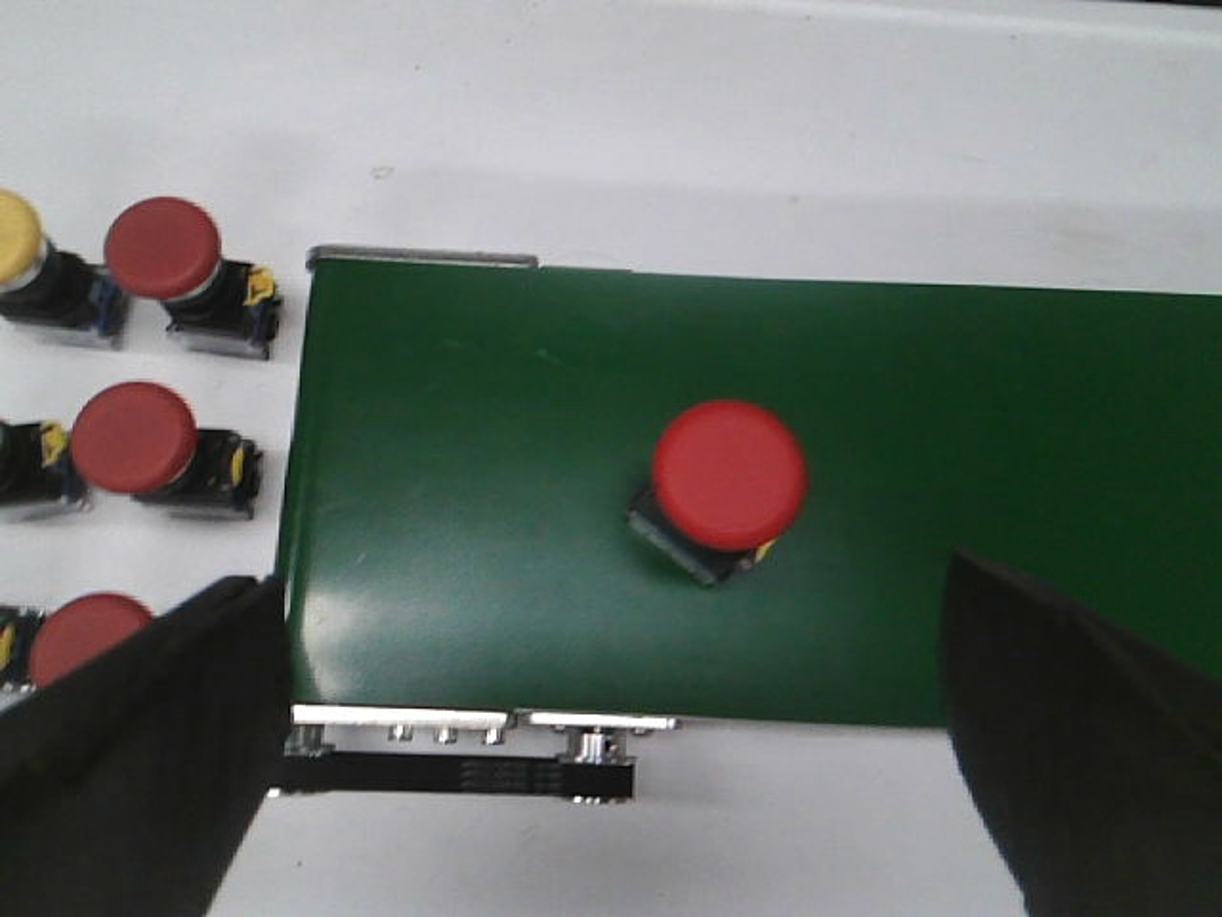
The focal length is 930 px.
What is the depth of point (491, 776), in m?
0.29
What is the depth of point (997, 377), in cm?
31.6
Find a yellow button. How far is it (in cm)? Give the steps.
Position in the image: (20, 218)
Edges: (21, 197), (21, 276)
Apparent span = 276 − 197 = 79 px
Real span ≈ 2.7 cm
Distance from the camera = focal length × real span / apparent span = 930 × 2.7 / 79 = 31.8 cm
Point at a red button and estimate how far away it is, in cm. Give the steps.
Position in the image: (728, 459)
Edges: (675, 420), (783, 528)
Apparent span = √((783 − 675)² + (528 − 420)²) = 153 px
Real span ≈ 3.9 cm
Distance from the camera = focal length × real span / apparent span = 930 × 3.9 / 153 = 23.7 cm
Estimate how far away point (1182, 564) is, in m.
0.30
